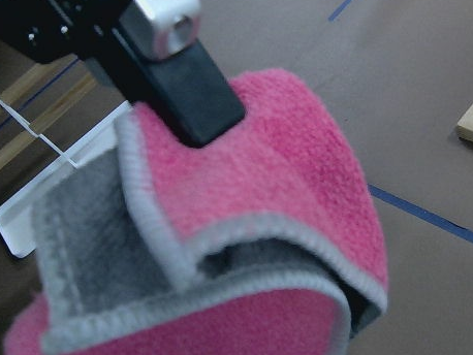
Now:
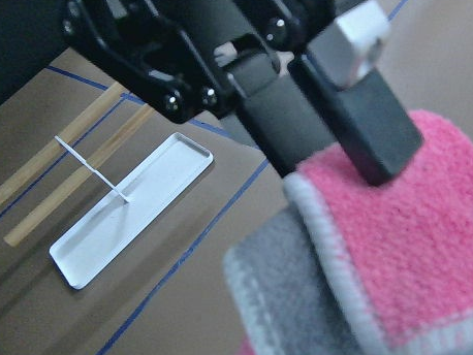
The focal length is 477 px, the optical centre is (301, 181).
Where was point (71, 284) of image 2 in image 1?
[13, 252]
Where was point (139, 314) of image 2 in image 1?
hidden
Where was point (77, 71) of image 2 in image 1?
hidden
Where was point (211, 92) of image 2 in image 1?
moved
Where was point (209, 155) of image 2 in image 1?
hidden
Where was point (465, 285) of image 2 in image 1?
moved
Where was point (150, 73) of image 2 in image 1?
moved
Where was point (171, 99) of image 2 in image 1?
moved
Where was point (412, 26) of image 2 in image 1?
[380, 0]
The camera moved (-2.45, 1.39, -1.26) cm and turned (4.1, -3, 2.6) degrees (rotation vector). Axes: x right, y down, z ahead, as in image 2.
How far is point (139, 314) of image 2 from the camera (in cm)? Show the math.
Same point in image 1: hidden, so can't triangulate
Estimated depth ≈ 52.8 cm
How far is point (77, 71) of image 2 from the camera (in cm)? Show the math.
Same point in image 1: hidden, so can't triangulate
Estimated depth ≈ 103.8 cm
